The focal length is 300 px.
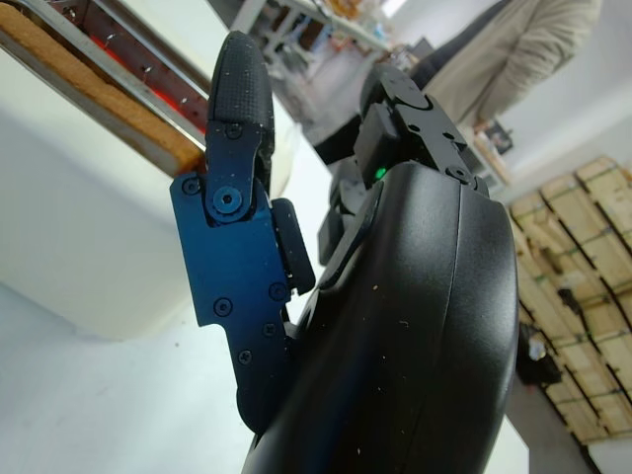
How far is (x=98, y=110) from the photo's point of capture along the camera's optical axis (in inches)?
5.14

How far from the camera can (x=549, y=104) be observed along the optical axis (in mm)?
3073

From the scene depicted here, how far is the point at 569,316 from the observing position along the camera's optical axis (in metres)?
2.846

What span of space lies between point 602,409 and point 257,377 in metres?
3.976

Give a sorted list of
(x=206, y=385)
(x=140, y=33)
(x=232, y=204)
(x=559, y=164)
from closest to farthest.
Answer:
1. (x=232, y=204)
2. (x=140, y=33)
3. (x=206, y=385)
4. (x=559, y=164)

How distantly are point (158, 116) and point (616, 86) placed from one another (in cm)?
413.8

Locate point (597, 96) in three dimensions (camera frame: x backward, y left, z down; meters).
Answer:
(-2.807, -2.824, -1.333)

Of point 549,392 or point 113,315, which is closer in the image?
point 113,315

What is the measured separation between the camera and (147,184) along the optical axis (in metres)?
0.129

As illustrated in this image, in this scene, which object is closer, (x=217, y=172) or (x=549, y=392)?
(x=217, y=172)

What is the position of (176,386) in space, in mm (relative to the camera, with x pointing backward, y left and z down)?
(-235, 104, 121)

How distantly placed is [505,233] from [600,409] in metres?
3.957

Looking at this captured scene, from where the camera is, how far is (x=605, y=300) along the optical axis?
2.615 metres

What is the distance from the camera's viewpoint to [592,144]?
2.892m

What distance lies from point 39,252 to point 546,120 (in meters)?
4.179

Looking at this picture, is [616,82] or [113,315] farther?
[616,82]

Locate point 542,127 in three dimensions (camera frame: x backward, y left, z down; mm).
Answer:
(-3166, -2524, -1132)

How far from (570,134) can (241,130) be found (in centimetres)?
412.5

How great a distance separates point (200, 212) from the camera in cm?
7.2

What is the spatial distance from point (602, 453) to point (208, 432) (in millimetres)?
3982

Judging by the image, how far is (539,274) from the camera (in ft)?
10.074

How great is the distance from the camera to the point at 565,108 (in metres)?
3.004

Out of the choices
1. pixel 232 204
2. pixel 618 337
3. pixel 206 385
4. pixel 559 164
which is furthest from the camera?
pixel 559 164
